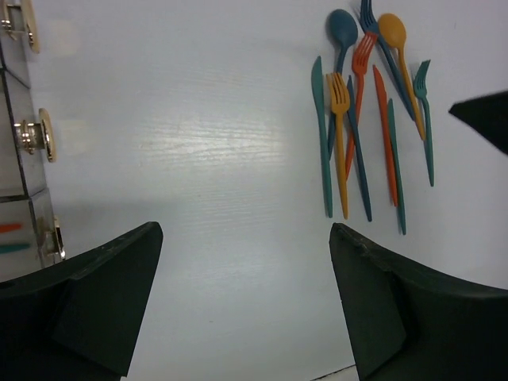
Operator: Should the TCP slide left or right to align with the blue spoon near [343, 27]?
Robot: right
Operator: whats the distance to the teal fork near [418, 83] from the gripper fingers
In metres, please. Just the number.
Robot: 0.386
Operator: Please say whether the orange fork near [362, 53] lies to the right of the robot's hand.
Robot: yes
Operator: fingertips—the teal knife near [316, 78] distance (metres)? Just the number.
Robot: 0.262
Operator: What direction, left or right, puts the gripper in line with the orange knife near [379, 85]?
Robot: right
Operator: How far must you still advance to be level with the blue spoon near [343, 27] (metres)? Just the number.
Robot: 0.290
